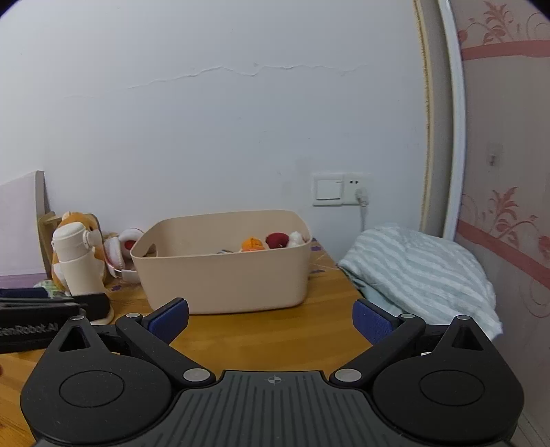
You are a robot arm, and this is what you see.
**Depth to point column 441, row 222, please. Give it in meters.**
Approx. 0.739 meters.

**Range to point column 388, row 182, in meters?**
Approx. 0.682 meters.

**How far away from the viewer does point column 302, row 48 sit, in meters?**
Approx. 0.511 meters.

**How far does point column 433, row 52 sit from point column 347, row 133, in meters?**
Approx. 0.436 meters.

